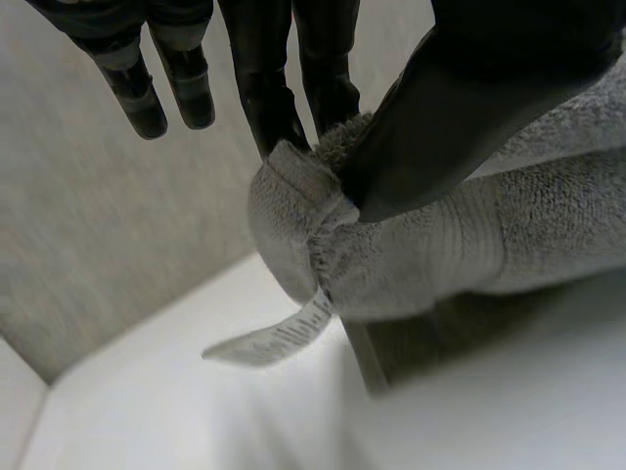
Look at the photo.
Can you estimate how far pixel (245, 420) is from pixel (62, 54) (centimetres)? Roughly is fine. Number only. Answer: 59
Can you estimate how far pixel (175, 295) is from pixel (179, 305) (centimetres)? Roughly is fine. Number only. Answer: 3
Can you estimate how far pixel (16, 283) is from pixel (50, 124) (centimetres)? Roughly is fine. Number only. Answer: 26
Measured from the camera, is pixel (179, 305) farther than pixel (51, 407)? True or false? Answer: True.
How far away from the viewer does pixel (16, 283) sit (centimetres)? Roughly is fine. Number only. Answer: 61
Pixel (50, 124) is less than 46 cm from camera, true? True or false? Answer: False.
